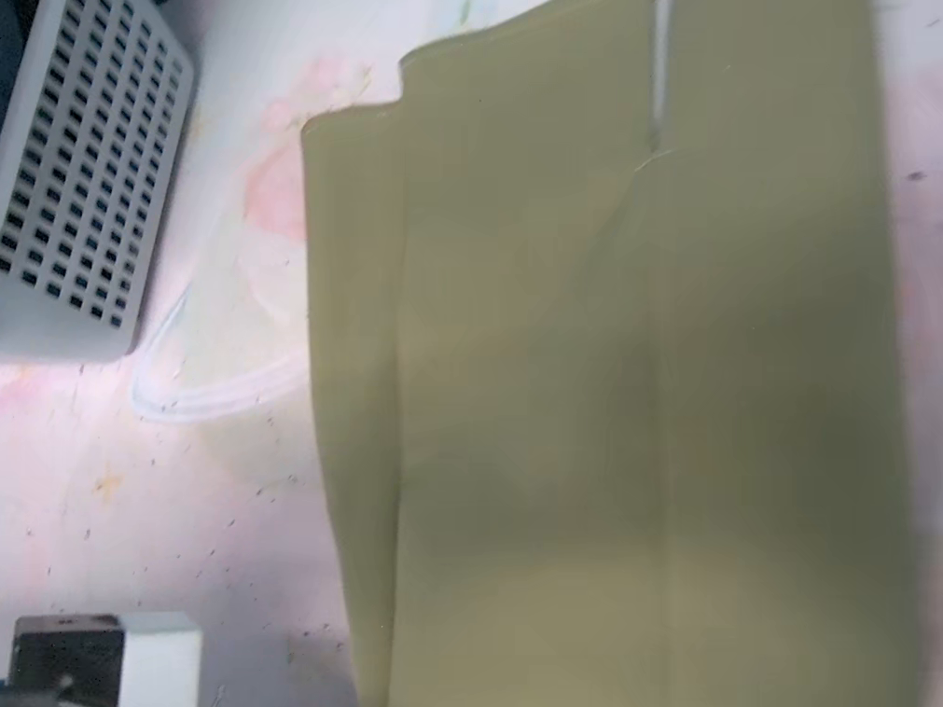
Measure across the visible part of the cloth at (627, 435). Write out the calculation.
True size ~ 23.5 cm
Edges: (321, 459), (900, 414)
Apparent size = sqrt((900 - 321)**2 + (459 - 414)**2) = 581 px
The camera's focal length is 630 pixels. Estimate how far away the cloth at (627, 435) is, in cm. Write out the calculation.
Distance from the camera = focal length * true size / apparent size = 630 * 23.5 / 581 = 25.5 cm
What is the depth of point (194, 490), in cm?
34.2
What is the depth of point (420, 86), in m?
0.33
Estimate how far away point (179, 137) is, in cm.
40.3
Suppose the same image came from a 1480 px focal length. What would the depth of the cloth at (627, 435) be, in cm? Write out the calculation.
Distance from the camera = focal length * true size / apparent size = 1480 * 23.5 / 581 = 59.9 cm
